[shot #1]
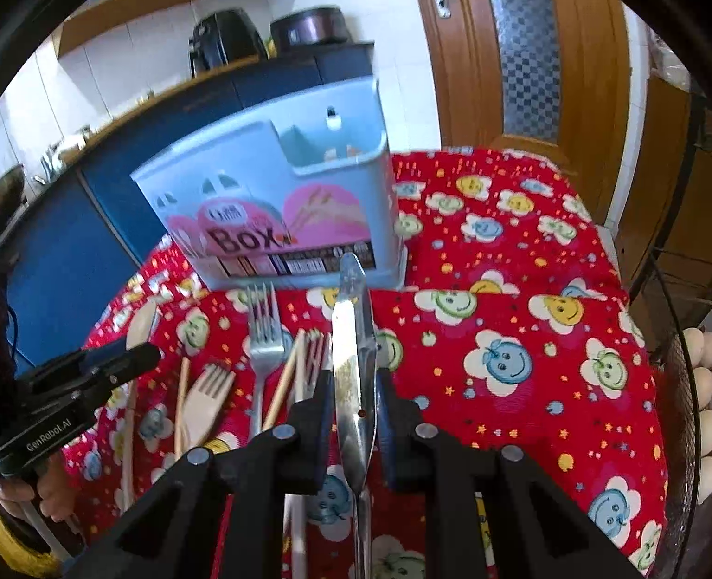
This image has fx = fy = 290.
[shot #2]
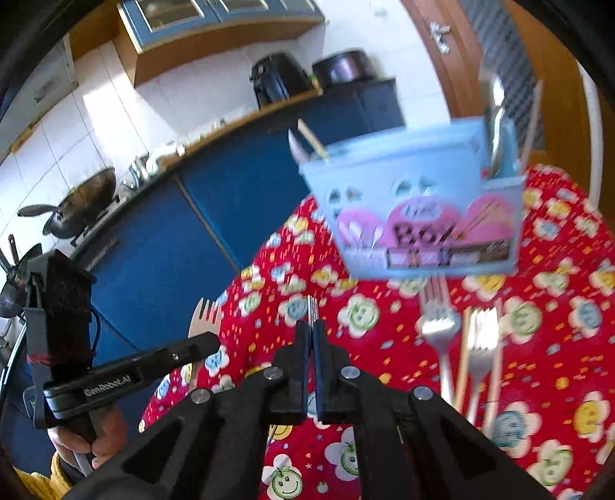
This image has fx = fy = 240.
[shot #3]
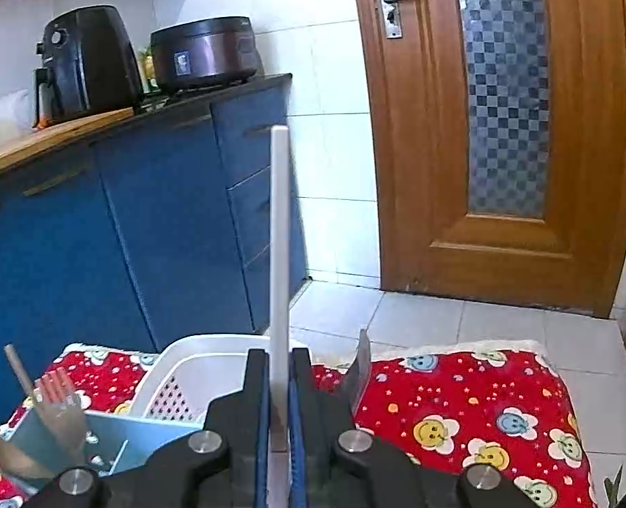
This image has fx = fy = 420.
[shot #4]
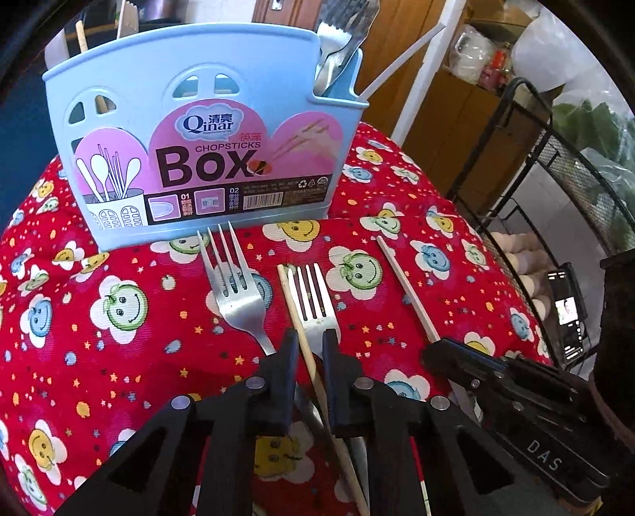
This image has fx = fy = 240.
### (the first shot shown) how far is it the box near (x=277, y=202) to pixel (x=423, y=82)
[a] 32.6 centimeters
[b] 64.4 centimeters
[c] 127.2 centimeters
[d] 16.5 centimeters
[c]

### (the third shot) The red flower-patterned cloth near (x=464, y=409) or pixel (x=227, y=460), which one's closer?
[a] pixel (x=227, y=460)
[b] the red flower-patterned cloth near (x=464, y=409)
[a]

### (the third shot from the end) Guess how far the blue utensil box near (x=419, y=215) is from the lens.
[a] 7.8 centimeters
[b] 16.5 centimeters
[b]

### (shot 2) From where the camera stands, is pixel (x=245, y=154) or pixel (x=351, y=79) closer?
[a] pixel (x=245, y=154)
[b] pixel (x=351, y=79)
[a]

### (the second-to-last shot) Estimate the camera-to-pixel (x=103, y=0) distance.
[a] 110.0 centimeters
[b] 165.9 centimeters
[a]

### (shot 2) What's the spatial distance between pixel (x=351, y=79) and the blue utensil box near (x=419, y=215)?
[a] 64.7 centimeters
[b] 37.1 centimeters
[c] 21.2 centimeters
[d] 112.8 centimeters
[d]

